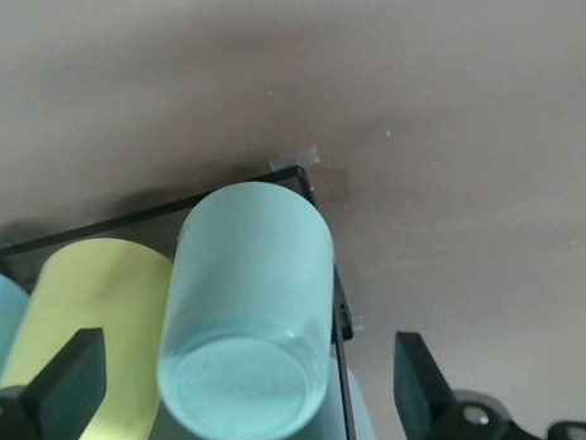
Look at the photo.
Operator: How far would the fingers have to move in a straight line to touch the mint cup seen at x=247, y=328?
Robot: 0.009 m.
